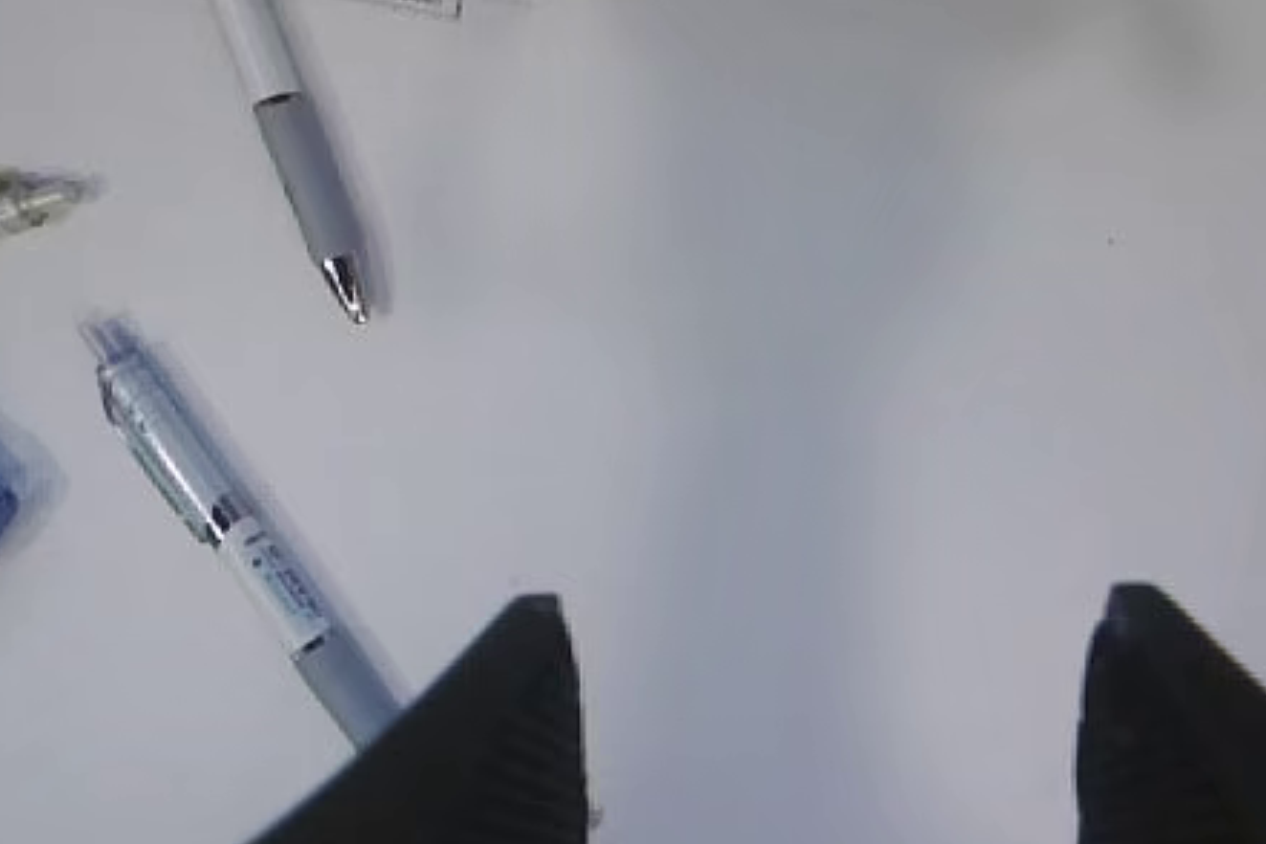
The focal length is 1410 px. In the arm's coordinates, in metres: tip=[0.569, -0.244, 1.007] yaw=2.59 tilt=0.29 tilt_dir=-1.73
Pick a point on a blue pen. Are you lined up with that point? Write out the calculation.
Blue pen: at (144, 409)
Going straight down, the gripper lands at: (907, 299)
Error right in the picture ≈ -0.183 m
Error up in the picture ≈ -0.028 m
Picture right, in the arm's axes = (cos(yaw), sin(yaw)) = (cos(2.59), sin(2.59)) = (-0.852, 0.524)
Picture up, in the arm's axes = (-sin(yaw), cos(yaw)) = (-0.524, -0.852)
Move = error right × picture right + error up × picture up = -0.183 × (-0.852, 0.524) + (-0.028) × (-0.524, -0.852) = (0.171, -0.072) m
Target = tip + move = (0.569, -0.244) + (0.171, -0.072) = (0.740, -0.316) m
Distance to move = √(0.171² + (-0.072)²) = 0.186 m
Lined up (within 0.02 m)? 0.186 ≥ 0.02, so no
